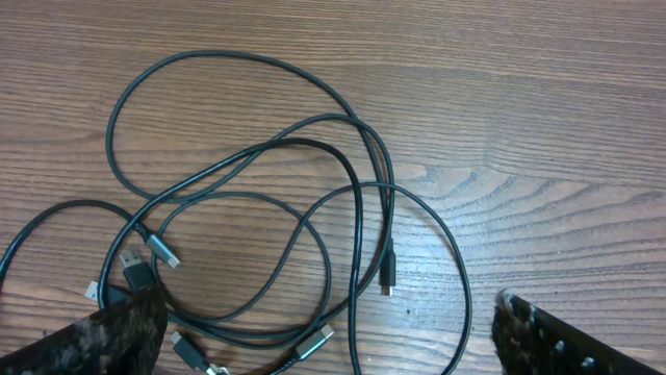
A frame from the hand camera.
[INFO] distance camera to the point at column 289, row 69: 28.7 cm
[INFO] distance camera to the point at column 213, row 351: 23.5 cm
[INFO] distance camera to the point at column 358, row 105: 28.1 cm
